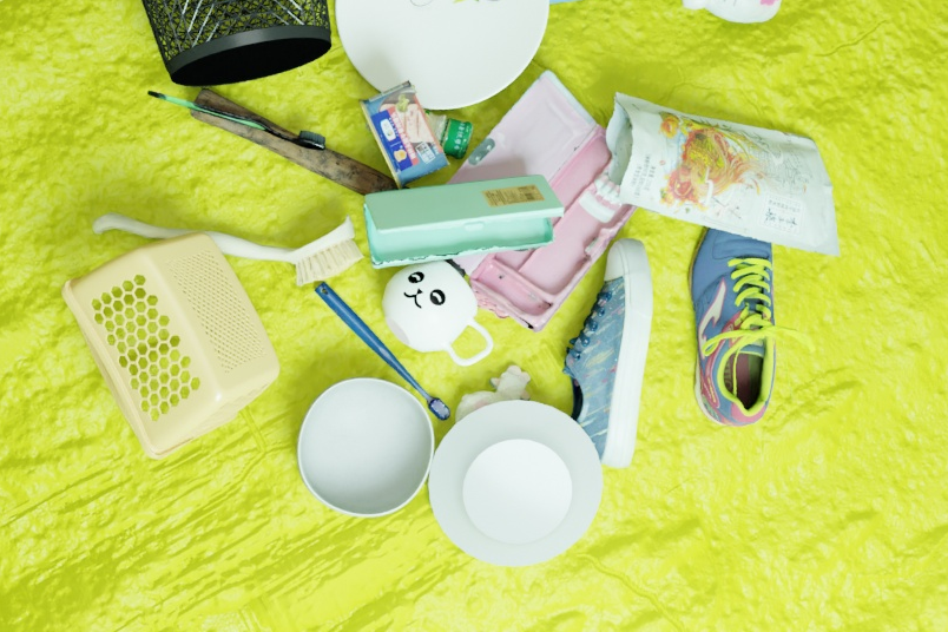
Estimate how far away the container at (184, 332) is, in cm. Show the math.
Edge pixels: (132, 250), (220, 427)
True size: about 18.7 cm
Size in pixels = sqrt((220 - 132)^2 + (427 - 250)^2) = 198 px
Focal length: about 1080 px
Depth = focal length * true size / size in pixels = 1080 * 18.7 / 198 = 102.0 cm
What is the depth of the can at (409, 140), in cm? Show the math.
Edge pixels: (384, 91), (424, 176)
True size: about 9.4 cm
Size in pixels = sqrt((424 - 384)^2 + (176 - 91)^2) = 94 px
Depth = focal length * true size / size in pixels = 1080 * 9.4 / 94 = 108.0 cm
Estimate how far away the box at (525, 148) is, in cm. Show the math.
Edge pixels: (601, 125), (471, 287)
True size: about 21.7 cm
Size in pixels = sqrt((601 - 471)^2 + (287 - 125)^2) = 208 px
Depth = focal length * true size / size in pixels = 1080 * 21.7 / 208 = 112.7 cm
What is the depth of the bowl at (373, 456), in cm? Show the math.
Edge pixels: (365, 377), (365, 517)
True size: about 13.8 cm
Size in pixels = 517 - 377 = 140 px
Depth = focal length * true size / size in pixels = 1080 * 13.8 / 140 = 106.5 cm
